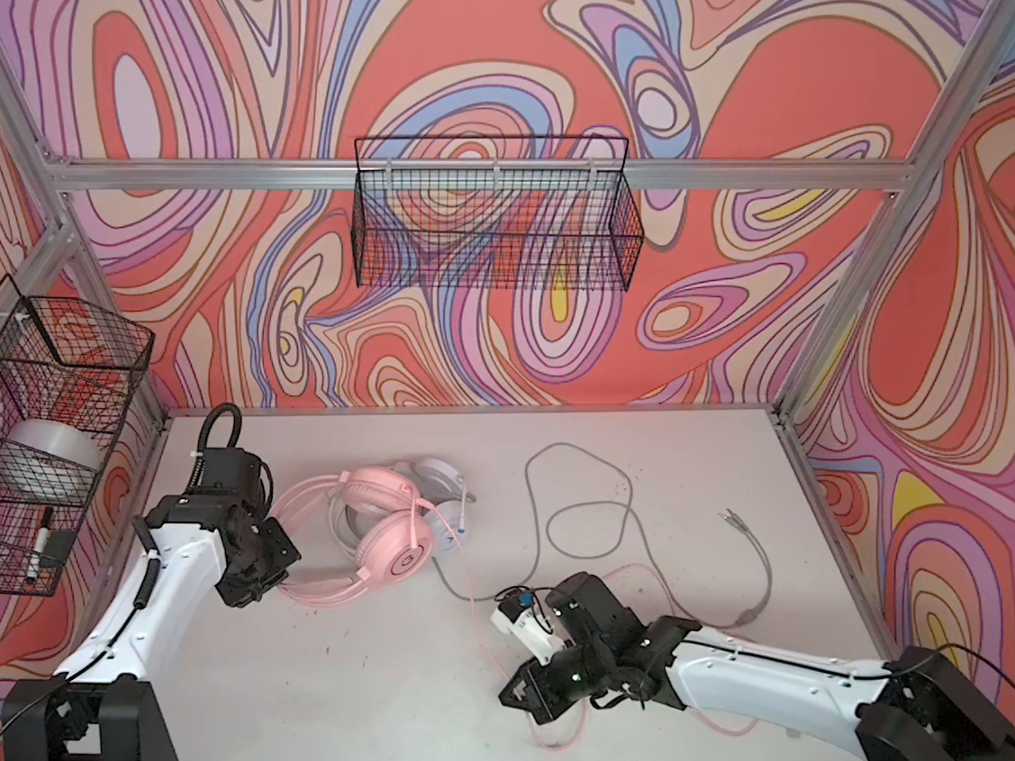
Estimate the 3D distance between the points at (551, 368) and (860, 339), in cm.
50.6
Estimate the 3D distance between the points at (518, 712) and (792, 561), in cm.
51.1
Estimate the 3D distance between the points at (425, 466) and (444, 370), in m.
0.244
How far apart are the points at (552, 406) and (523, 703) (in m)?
0.640
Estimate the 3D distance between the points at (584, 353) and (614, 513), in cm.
30.9
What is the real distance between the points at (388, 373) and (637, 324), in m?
0.454
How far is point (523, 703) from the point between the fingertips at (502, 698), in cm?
4.0
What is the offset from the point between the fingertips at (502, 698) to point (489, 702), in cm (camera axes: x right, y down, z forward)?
-1.4, 2.2, 4.6
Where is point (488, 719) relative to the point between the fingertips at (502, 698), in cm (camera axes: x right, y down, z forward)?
-1.6, 3.9, 3.4
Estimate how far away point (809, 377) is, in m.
1.223
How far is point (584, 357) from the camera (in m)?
1.213
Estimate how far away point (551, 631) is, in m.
0.777
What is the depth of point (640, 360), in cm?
121.7
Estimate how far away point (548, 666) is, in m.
0.767
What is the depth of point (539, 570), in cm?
102.1
